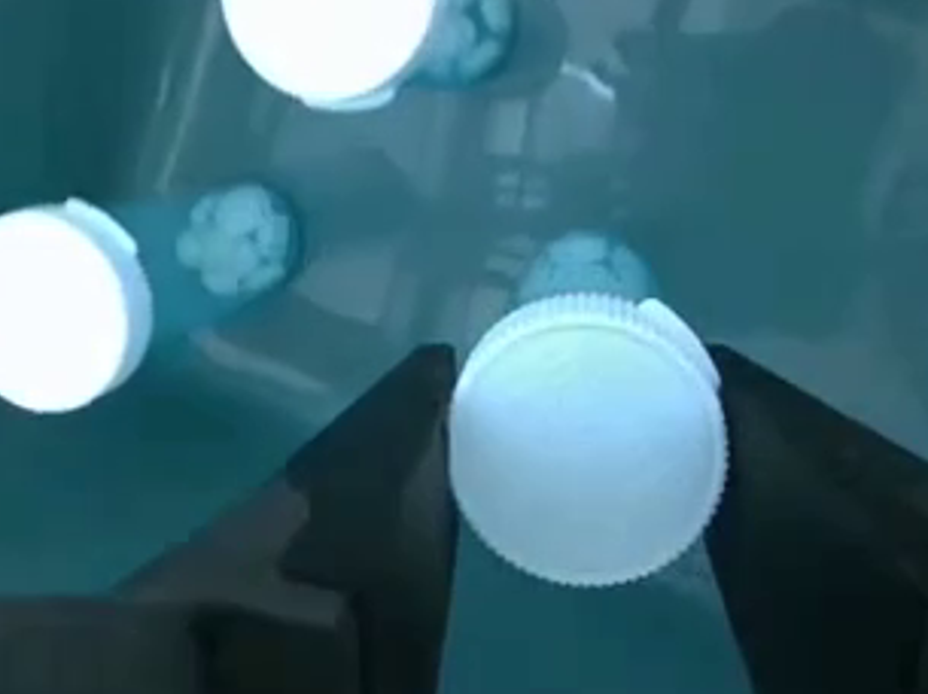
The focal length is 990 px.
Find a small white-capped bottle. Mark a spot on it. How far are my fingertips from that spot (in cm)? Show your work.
Where the fingertips would meet: pixel (579, 394), depth ~ 11.0 cm
Small white-capped bottle: pixel (591, 439), depth ~ 9.1 cm
Forward = object depth - fingertip depth = 9.1 - 11.0 = -1.9 cm
Right of the fingertips ~ -0.1 cm
Down from the fingertips ~ 0.1 cm
Straight-line distance = sqrt(forward**2 + right**2 + down**2) = sqrt((-1.9)**2 + (-0.1)**2 + 0.1**2) = 1.9 cm
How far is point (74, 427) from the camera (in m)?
0.167
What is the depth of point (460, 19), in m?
0.149
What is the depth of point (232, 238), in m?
0.168
